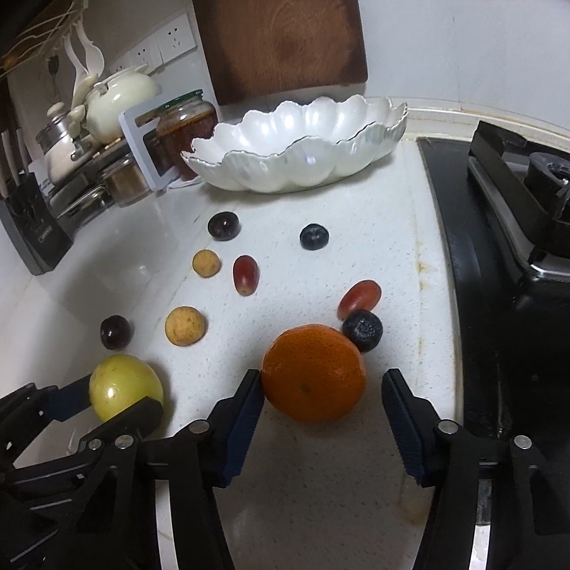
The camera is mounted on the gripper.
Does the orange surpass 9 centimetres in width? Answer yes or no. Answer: No.
